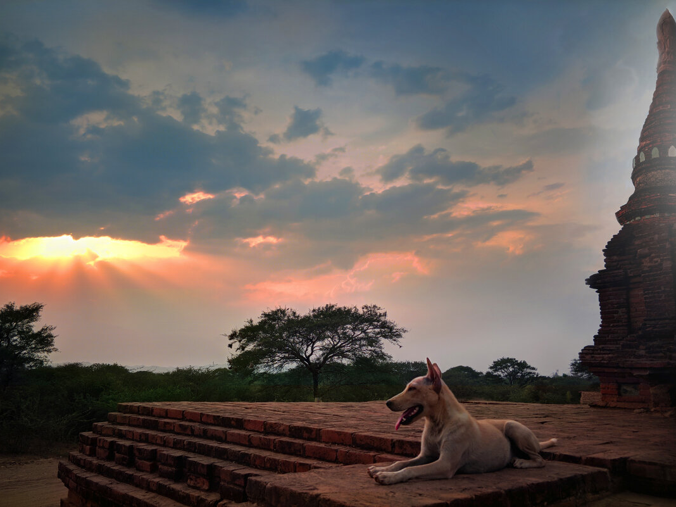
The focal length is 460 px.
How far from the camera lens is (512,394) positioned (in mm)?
20534

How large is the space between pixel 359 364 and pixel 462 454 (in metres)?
17.1

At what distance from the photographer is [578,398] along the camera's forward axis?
1990 centimetres

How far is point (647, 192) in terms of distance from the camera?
10.0 m

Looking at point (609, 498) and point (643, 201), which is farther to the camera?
point (643, 201)

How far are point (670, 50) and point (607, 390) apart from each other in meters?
8.05

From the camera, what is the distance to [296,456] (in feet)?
13.5

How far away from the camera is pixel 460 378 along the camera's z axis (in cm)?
2987

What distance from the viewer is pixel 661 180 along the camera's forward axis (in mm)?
9945

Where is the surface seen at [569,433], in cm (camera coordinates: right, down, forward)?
(210, 163, 424)

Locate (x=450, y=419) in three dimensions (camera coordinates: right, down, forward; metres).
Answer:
(0.62, 0.93, 2.60)

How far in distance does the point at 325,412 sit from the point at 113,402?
35.9ft

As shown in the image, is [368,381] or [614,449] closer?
[614,449]

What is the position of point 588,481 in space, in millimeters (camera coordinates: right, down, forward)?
(1435, 1305, 2688)

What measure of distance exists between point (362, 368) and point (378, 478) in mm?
17316

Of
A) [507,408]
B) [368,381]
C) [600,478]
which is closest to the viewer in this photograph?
[600,478]

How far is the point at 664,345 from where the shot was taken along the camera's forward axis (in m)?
7.60

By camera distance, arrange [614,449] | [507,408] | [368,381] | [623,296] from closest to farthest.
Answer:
[614,449] → [507,408] → [623,296] → [368,381]

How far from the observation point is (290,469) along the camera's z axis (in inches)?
154

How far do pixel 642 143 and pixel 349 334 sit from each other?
12.5 metres

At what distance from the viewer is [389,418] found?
215 inches

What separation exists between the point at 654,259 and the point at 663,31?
600 cm

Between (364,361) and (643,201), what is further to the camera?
(364,361)
